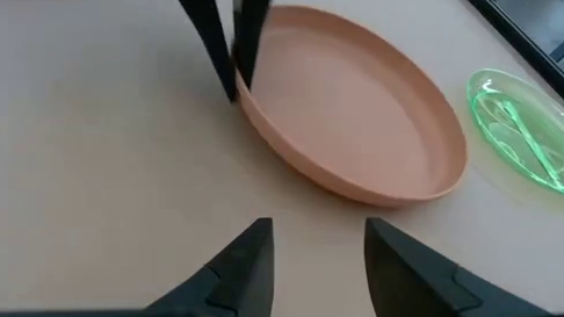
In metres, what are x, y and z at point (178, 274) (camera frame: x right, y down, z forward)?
(-0.047, 0.053, 0.170)

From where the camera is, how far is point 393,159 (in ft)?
0.88

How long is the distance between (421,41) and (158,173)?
0.32 meters

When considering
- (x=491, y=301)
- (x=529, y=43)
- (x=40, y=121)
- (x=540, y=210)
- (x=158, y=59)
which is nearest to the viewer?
(x=491, y=301)

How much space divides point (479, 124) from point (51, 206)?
330 millimetres

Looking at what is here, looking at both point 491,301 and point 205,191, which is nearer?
point 491,301

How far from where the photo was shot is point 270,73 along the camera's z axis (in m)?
0.28

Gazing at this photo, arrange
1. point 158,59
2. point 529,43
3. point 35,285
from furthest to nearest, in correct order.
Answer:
1. point 529,43
2. point 158,59
3. point 35,285

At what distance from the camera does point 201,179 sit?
20.4 centimetres

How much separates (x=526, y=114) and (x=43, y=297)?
0.43 metres

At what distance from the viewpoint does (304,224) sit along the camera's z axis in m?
0.21

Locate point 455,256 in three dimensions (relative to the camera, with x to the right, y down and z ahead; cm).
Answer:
(11.0, 6.2, 23.5)

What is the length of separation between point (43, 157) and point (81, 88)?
50 millimetres

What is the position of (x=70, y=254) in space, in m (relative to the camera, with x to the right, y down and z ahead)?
(-0.090, 0.041, 0.159)

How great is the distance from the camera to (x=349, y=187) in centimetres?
21.4

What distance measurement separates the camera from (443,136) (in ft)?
0.97

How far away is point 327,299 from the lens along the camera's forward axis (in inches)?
7.38

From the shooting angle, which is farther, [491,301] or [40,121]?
[40,121]

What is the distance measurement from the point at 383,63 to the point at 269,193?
181mm

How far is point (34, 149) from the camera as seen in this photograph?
7.17 inches

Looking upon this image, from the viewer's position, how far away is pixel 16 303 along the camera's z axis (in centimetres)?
14.2

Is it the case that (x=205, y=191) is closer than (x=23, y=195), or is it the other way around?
(x=23, y=195)

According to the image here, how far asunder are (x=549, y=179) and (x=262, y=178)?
0.886ft
